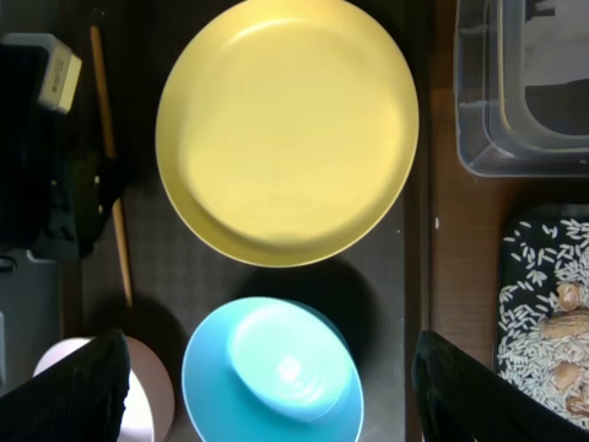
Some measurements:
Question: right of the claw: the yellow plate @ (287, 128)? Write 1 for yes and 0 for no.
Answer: 1

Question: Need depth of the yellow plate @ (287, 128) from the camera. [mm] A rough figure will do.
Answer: 281 mm

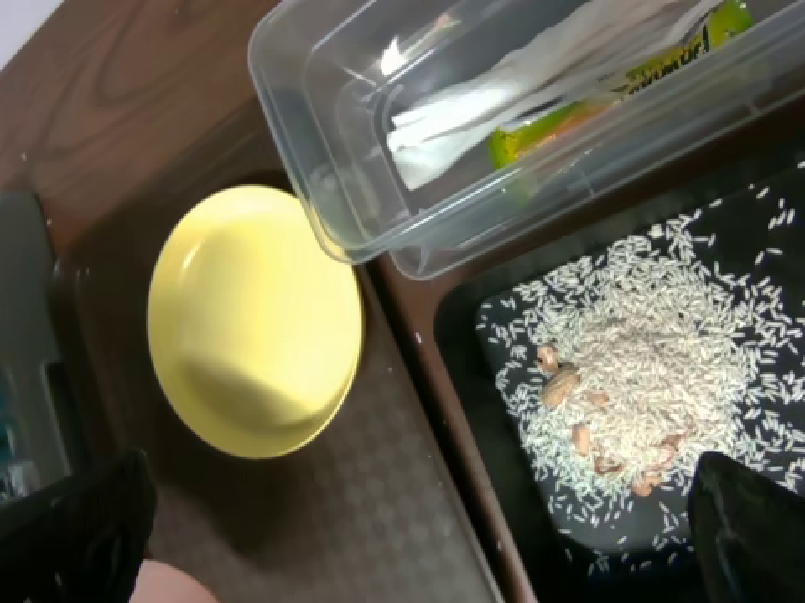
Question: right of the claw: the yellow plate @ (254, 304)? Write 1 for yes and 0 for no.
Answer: 0

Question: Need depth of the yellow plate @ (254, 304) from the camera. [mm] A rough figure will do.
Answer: 386 mm

